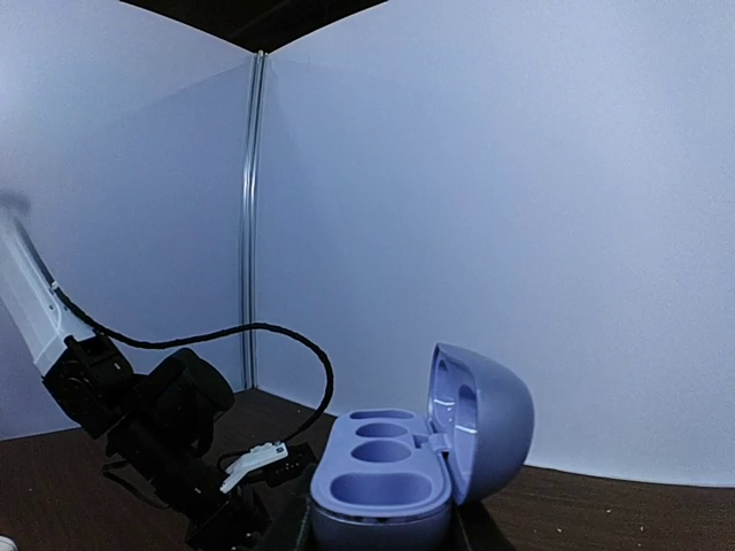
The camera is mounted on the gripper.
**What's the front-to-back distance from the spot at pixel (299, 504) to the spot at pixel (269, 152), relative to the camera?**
Approximately 89.0 cm.

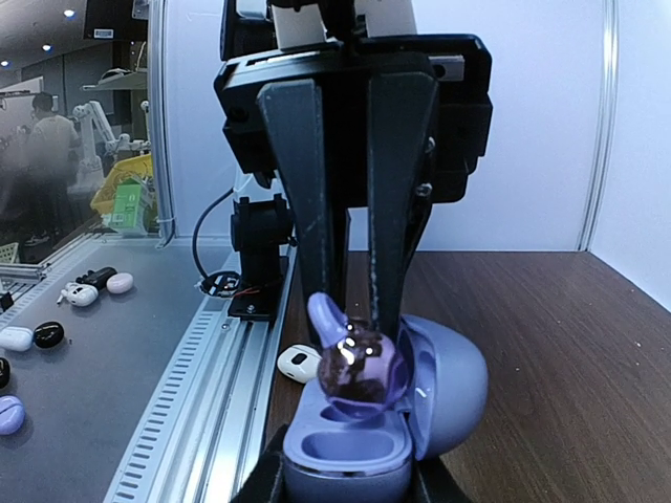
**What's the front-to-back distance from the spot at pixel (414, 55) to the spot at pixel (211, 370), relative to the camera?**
Approximately 27.3 cm.

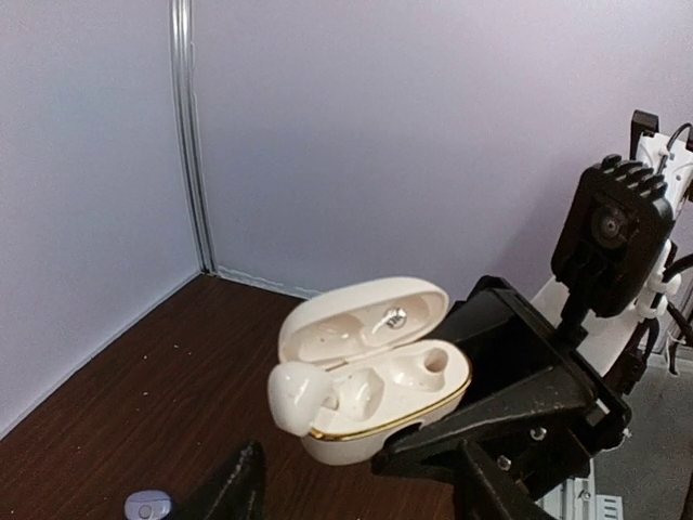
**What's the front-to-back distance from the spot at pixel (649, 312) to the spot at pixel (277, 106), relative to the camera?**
Approximately 49.5 cm.

